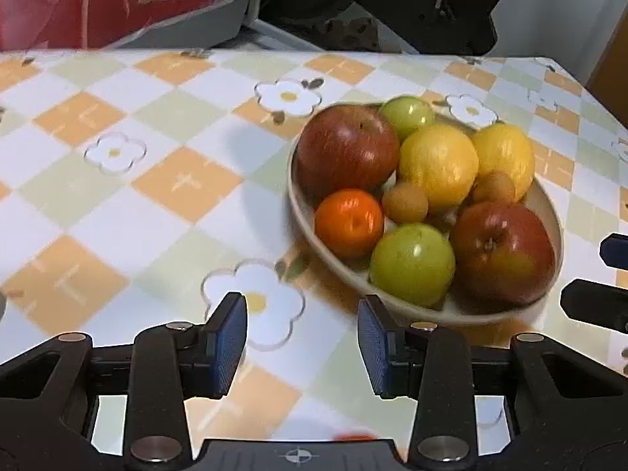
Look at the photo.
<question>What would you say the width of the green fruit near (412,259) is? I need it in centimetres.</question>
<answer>4.5 cm</answer>
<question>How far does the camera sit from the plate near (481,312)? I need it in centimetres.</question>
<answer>The camera is 27.0 cm from the plate near (481,312).</answer>
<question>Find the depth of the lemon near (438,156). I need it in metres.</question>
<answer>That's 0.295 m.</answer>
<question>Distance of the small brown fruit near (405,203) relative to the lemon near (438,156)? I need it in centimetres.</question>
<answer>I get 4.6 cm.</answer>
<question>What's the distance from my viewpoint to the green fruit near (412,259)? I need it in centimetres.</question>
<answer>24.8 cm from the camera.</answer>
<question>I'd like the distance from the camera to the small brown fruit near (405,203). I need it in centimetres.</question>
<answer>27.1 cm or so.</answer>
